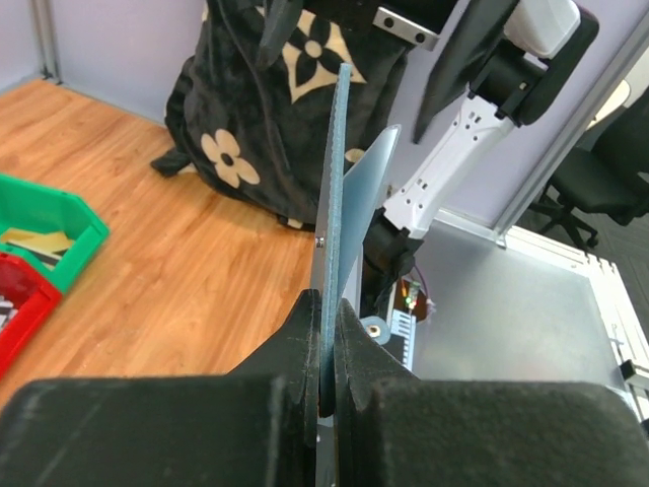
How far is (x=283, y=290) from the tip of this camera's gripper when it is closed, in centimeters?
52.4

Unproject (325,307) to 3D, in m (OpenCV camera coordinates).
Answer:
(0.000, 0.016, 0.109)

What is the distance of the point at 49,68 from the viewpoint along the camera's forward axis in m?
0.923

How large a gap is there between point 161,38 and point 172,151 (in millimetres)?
236

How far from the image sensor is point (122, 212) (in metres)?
0.688

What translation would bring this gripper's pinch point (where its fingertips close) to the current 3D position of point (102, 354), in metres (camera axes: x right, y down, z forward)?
(-0.266, 0.112, 0.372)

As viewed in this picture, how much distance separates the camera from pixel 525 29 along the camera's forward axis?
434mm

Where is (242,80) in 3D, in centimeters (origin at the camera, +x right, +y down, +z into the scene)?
(-11.6, -23.1, 62.3)

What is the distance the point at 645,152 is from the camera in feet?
7.139

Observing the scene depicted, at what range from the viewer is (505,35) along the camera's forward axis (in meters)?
0.507

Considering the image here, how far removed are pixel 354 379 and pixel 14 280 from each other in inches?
22.12

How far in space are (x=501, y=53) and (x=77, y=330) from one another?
0.606 meters

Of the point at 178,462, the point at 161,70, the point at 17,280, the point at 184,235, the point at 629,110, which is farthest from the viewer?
the point at 629,110

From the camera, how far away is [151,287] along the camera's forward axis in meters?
0.605

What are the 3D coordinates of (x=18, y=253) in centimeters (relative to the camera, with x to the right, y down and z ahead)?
(-34.6, 1.1, 49.5)

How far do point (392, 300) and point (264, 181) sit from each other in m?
0.284

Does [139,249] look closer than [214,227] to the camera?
Yes

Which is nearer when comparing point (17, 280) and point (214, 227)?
point (17, 280)

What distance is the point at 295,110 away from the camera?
62.6cm

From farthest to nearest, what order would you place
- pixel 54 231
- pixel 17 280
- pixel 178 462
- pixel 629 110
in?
1. pixel 629 110
2. pixel 54 231
3. pixel 17 280
4. pixel 178 462

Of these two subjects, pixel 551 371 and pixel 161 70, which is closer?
pixel 551 371

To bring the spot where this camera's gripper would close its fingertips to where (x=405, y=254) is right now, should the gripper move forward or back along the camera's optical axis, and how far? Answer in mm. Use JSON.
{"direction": "forward", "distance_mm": 458}

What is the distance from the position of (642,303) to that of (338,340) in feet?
9.510

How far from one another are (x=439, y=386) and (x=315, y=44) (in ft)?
1.985

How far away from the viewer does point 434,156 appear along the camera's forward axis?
569 millimetres

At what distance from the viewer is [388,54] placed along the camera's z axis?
1.984ft

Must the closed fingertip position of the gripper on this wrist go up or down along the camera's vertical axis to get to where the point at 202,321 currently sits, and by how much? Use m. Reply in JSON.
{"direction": "down", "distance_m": 0.084}
